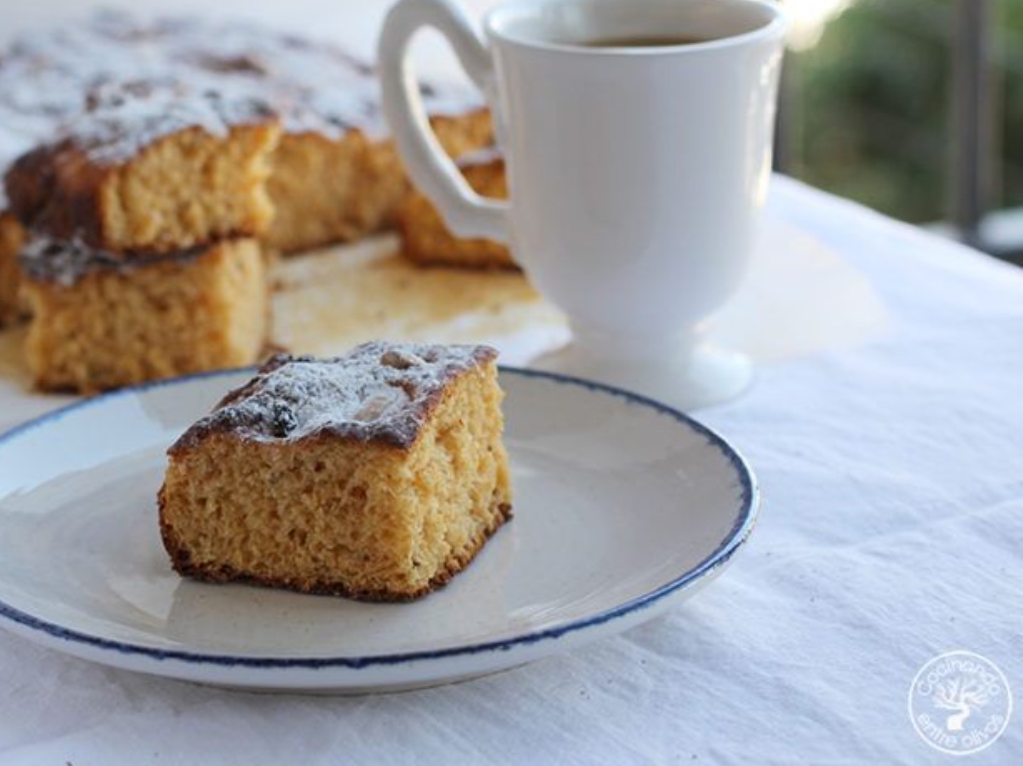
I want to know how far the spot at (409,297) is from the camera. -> about 31.9 inches
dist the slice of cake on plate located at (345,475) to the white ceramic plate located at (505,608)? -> about 1.8 inches
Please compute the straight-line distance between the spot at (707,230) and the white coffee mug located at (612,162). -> about 1.3 inches
